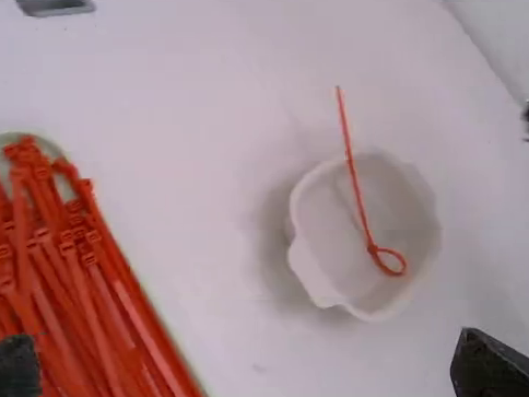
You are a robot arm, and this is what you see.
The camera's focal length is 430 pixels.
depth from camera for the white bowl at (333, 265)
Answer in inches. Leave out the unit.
16.2
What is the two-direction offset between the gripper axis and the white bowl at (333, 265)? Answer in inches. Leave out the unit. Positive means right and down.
(3.4, 6.6)
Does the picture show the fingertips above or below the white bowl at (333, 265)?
below
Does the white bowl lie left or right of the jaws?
right
